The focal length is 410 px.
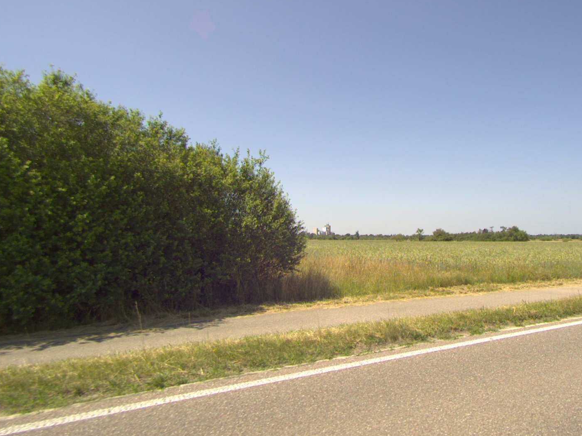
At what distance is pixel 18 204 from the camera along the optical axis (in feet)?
27.4

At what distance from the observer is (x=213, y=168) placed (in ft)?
37.3

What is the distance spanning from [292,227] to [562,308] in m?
7.88

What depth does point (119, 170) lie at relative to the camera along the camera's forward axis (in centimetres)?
959

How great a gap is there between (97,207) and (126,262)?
133 centimetres

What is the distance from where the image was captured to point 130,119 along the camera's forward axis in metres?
10.9

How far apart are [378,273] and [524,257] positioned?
8.98 metres

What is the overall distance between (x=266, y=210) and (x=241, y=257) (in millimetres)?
1613

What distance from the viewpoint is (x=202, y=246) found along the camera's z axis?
1128cm

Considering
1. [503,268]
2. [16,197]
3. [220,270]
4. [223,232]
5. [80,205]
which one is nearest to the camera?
[16,197]

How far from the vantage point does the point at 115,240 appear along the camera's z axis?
9.21 metres

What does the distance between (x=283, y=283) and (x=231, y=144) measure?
438 cm

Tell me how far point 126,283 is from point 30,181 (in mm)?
2816

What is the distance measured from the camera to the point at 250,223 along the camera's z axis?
1143cm

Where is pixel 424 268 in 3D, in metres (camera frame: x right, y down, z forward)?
(5.40, 1.97, 16.19)

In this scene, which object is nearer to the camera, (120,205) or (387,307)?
(120,205)

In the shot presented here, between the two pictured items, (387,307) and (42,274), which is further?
(387,307)

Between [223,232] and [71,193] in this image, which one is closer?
[71,193]

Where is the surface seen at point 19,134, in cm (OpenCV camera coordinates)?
(-557, -165, 878)

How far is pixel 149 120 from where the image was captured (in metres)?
11.2

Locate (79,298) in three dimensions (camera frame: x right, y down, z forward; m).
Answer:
(-4.44, 1.64, 8.83)

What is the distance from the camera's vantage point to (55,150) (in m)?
8.84

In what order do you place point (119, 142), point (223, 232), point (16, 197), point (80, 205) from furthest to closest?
point (223, 232), point (119, 142), point (80, 205), point (16, 197)
